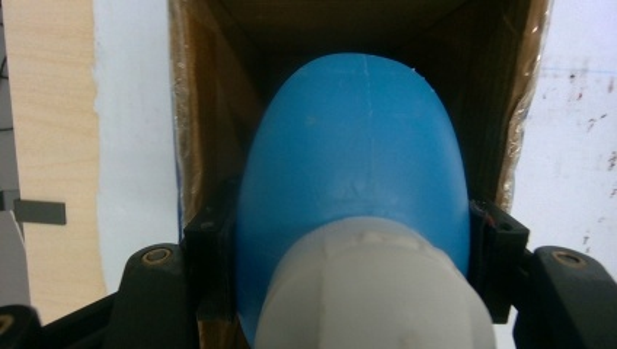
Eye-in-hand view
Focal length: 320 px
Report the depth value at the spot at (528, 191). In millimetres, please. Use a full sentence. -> The spot at (528, 191) has a depth from the camera of 260 mm.
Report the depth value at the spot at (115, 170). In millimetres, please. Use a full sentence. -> The spot at (115, 170) has a depth from the camera of 269 mm.
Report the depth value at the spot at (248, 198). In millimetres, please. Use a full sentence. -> The spot at (248, 198) has a depth from the camera of 74 mm.
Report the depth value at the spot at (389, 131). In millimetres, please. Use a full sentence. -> The spot at (389, 131) has a depth from the camera of 71 mm.
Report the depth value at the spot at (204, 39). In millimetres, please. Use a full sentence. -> The spot at (204, 39) has a depth from the camera of 99 mm.
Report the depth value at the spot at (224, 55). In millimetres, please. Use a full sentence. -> The spot at (224, 55) has a depth from the camera of 122 mm.
